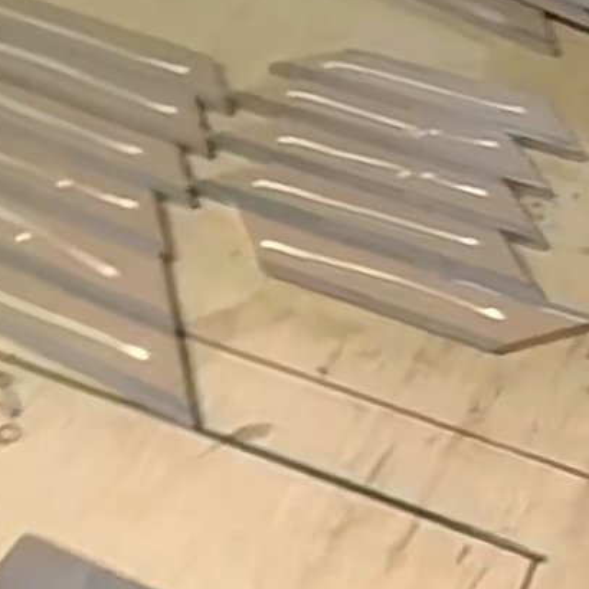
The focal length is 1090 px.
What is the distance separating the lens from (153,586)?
0.49 meters

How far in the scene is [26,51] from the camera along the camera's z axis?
2.537ft

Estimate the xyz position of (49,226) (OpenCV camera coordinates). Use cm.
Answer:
(-14.0, -3.9, 64.6)

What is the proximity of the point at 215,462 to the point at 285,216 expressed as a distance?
0.17m

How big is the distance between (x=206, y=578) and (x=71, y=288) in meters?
0.20

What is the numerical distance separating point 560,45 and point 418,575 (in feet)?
1.44

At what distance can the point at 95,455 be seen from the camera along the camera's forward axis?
545 millimetres

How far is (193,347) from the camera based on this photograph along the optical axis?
1.914 ft

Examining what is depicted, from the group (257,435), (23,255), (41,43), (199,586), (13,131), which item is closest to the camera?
(199,586)

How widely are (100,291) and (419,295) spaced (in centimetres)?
17.5

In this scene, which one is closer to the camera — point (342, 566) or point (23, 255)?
point (342, 566)

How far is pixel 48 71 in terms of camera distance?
0.75 meters

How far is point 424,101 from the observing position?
712mm

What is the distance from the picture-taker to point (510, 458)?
0.52 m

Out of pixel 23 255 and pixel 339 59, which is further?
pixel 339 59

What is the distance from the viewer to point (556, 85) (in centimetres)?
72.9

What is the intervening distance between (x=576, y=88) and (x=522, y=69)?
0.138 ft

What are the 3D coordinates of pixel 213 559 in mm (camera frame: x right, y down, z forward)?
(-36, 120, 499)

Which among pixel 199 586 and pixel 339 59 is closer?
pixel 199 586

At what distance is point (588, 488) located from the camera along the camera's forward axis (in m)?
0.51

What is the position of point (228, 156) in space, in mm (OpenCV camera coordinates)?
(-41, -88, 694)

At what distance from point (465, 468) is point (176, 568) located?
0.14 meters

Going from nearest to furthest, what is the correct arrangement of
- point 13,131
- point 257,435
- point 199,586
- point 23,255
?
point 199,586
point 257,435
point 23,255
point 13,131
